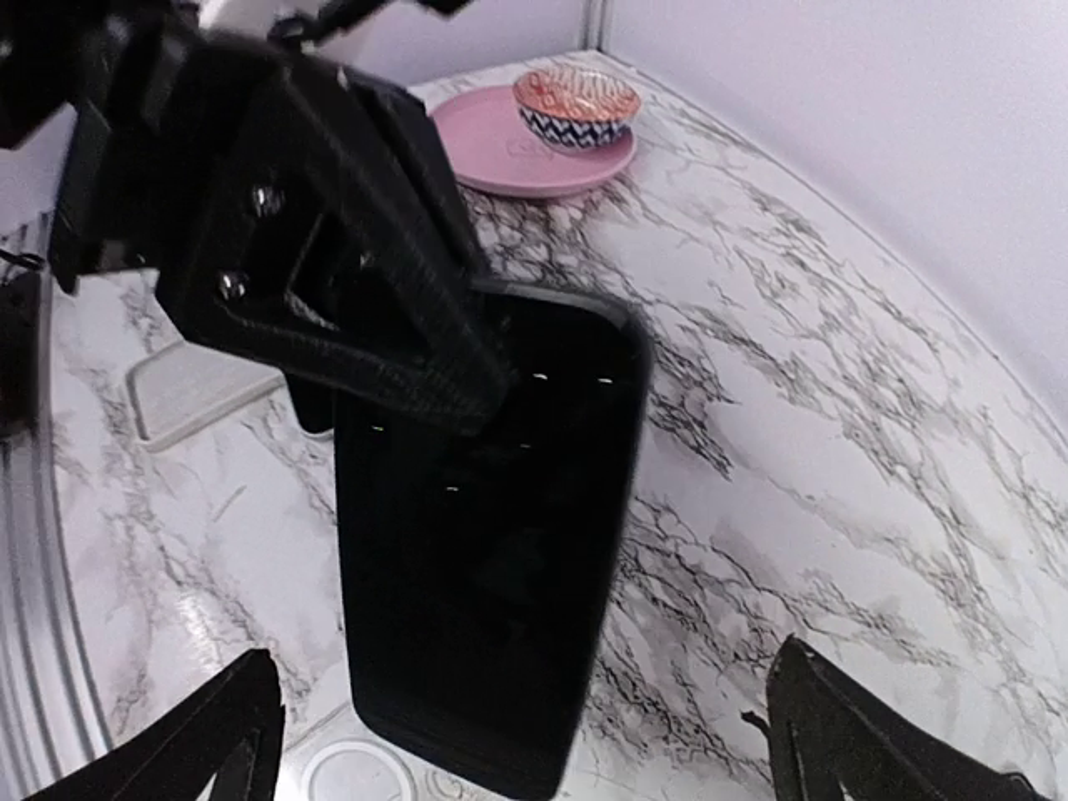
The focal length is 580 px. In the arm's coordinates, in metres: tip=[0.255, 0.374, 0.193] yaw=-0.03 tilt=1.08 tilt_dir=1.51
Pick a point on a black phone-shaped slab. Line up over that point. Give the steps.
Black phone-shaped slab: pixel (479, 541)
Spot straight below the gripper: (518, 709)
Gap right in the image ≈ -0.009 m
Gap up in the image ≈ 0.033 m
Image right, in the arm's axes = (cos(yaw), sin(yaw)) = (cos(-0.03), sin(-0.03)) = (1.000, -0.030)
Image up, in the arm's axes = (-sin(yaw), cos(yaw)) = (0.030, 1.000)
Move = gap right × image right + gap up × image up = -0.009 × (1.000, -0.030) + 0.033 × (0.030, 1.000) = (-0.008, 0.033) m
New position = tip + move = (0.255, 0.374) + (-0.008, 0.033) = (0.247, 0.407) m
Distance to move = √((-0.008)² + 0.033²) = 0.034 m
Lined up before the move (within 0.02 m)? 0.034 ≥ 0.02, so no
